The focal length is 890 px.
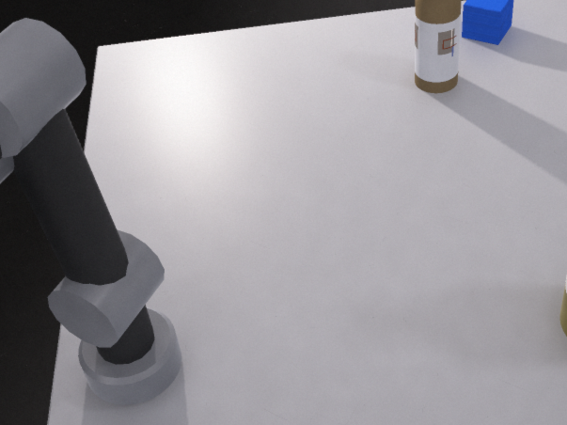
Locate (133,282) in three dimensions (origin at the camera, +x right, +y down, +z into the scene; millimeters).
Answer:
(-111, 51, 656)

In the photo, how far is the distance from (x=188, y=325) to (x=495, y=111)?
16.02 inches

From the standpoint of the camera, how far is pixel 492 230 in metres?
0.816

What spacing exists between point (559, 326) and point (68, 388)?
408 millimetres

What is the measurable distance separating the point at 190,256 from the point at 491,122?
13.67 inches

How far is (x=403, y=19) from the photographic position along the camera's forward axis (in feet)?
3.567

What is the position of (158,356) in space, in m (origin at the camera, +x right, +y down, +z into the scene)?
(-0.099, 0.114, 0.705)

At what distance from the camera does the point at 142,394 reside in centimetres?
70.7

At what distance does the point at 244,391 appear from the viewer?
2.348 feet

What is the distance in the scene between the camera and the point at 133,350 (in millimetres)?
696

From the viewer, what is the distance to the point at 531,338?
2.379ft

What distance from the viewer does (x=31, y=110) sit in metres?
0.532

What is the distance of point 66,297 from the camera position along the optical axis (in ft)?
2.111

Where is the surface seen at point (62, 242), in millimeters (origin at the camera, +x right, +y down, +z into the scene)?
(-152, 20, 613)

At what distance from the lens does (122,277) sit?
0.652 m
